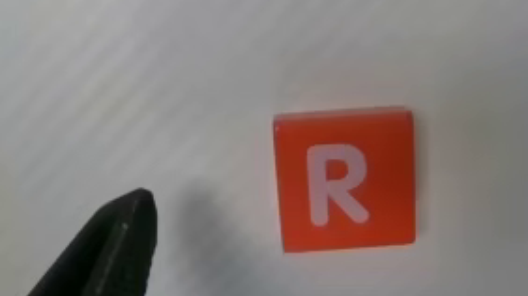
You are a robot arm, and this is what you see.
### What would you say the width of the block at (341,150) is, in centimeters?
About 2.9 cm.

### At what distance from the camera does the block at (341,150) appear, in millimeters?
About 127 mm.

